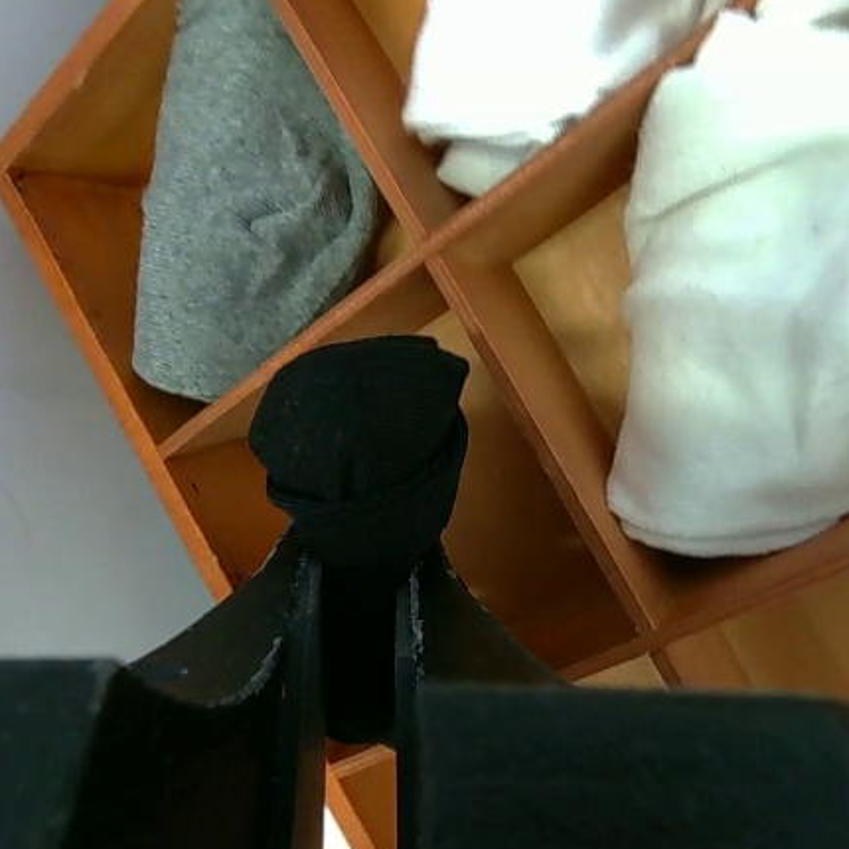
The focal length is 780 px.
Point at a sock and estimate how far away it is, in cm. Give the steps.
Pixel: (261, 198)
Edges: (152, 172), (375, 215)
Apparent span = sqrt((375 - 152)**2 + (215 - 172)**2) = 227 px
True span ~ 5.1 cm
Depth = focal length * true span / apparent span = 780 * 5.1 / 227 = 17.5 cm
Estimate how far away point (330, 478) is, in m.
0.104
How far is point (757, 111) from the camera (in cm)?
11.7
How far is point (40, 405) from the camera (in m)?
0.222
